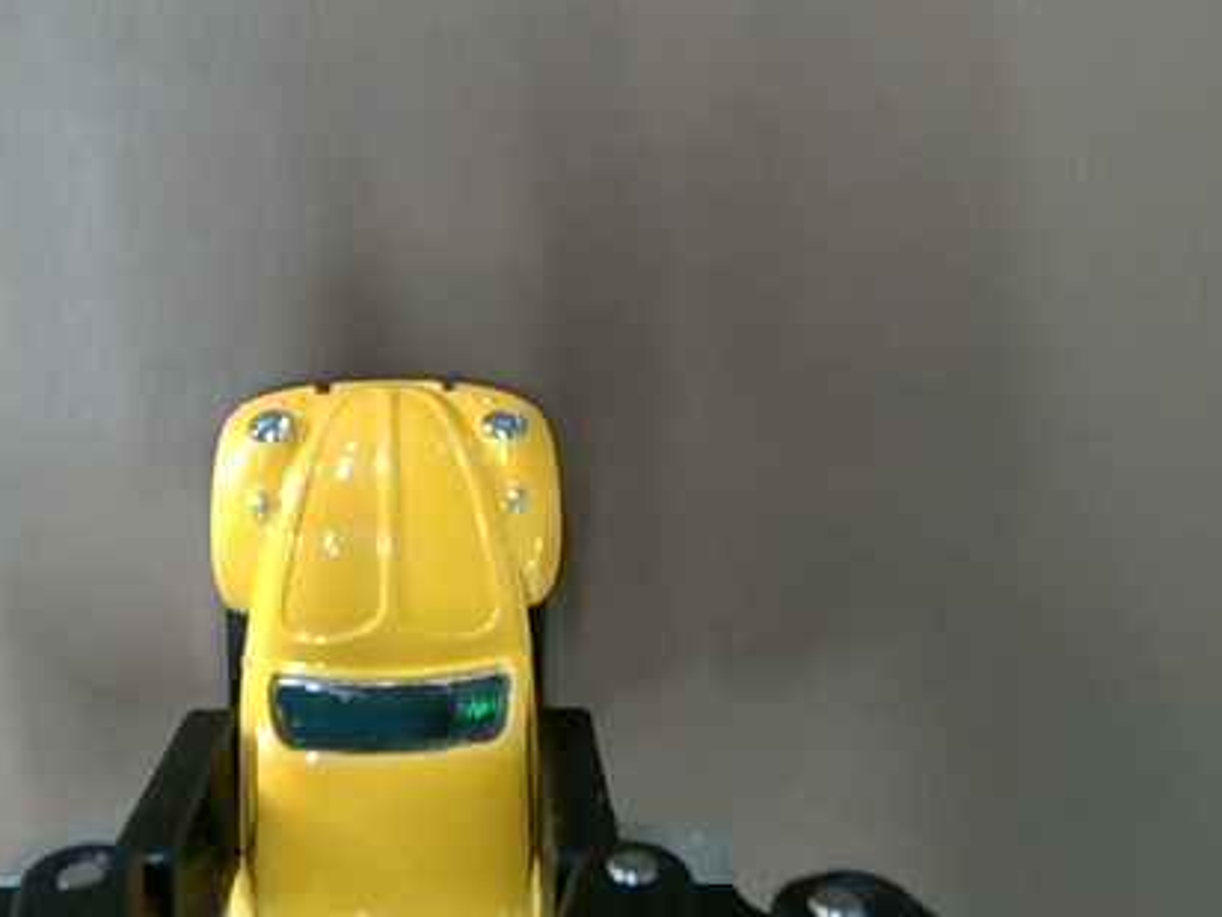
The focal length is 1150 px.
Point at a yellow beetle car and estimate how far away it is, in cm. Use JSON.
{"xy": [384, 514], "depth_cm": 13.7}
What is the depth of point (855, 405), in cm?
17.0
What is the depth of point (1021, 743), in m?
0.176
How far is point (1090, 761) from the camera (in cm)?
17.7
